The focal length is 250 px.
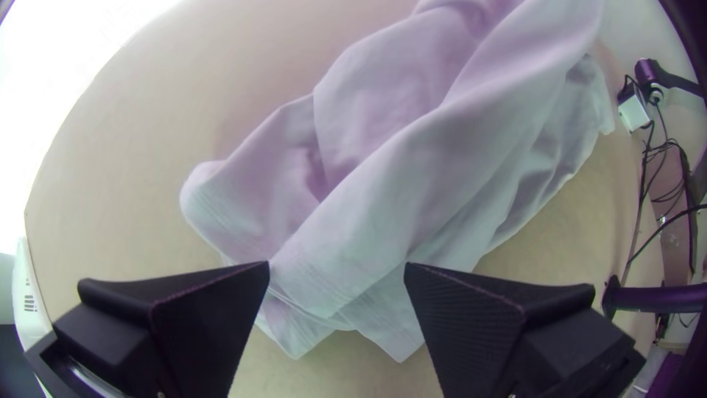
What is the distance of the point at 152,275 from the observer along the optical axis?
0.554 ft

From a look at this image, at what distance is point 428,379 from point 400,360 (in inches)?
1.63

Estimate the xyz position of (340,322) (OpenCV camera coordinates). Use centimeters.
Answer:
(0.3, 6.9, 13.7)

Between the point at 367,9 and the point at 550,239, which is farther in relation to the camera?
the point at 367,9

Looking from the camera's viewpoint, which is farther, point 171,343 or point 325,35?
point 325,35

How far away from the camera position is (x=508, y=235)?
0.164 metres

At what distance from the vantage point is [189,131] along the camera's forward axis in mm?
192

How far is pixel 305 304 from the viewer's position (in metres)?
0.121

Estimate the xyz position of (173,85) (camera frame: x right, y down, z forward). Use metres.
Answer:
(-0.169, -0.124, 0.204)

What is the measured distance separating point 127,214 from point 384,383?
26.2 centimetres

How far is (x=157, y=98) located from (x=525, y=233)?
373 mm

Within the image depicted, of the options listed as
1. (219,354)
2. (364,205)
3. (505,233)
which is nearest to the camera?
(219,354)

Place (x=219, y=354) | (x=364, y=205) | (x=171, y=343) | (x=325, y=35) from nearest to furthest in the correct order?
(x=171, y=343) → (x=219, y=354) → (x=364, y=205) → (x=325, y=35)

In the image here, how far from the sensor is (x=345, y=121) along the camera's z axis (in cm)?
14.5

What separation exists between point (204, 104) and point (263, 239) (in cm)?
14.9

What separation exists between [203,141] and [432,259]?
193 mm

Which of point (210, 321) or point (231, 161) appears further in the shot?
point (231, 161)

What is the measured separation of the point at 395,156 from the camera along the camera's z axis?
0.349 ft

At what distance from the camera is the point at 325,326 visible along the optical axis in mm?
140

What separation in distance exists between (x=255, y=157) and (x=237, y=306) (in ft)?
0.297

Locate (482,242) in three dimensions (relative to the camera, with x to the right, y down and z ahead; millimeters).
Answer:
(88, 23, 133)

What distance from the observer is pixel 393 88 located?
0.138 meters

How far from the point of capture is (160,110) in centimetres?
19.8
